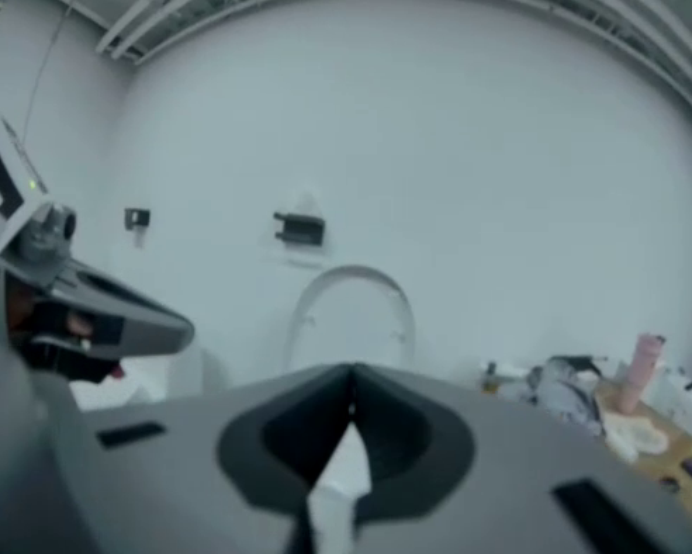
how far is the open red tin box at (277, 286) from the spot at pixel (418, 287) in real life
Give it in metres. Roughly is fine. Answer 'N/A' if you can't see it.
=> N/A
